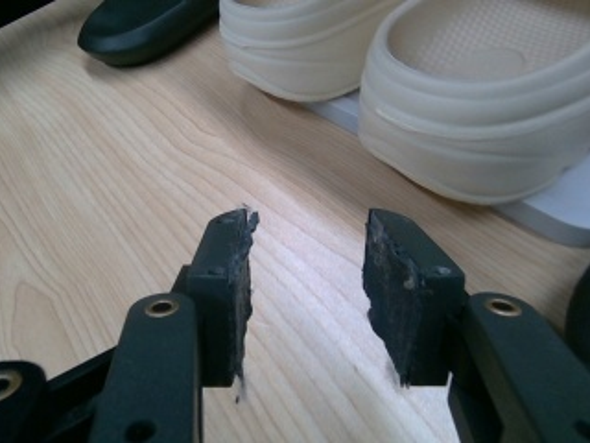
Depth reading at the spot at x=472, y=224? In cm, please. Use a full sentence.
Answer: The spot at x=472, y=224 lies at roughly 17.7 centimetres from the camera.
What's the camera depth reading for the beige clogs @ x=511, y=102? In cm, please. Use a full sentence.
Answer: Along the camera's viewing axis, the beige clogs @ x=511, y=102 is 13.0 centimetres out.
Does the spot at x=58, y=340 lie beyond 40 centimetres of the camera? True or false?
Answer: false
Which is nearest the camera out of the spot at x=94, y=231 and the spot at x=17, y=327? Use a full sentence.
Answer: Checking the spot at x=94, y=231 against the spot at x=17, y=327, the one with less depth is the spot at x=17, y=327.
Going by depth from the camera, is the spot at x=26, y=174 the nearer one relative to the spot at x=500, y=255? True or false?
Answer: false
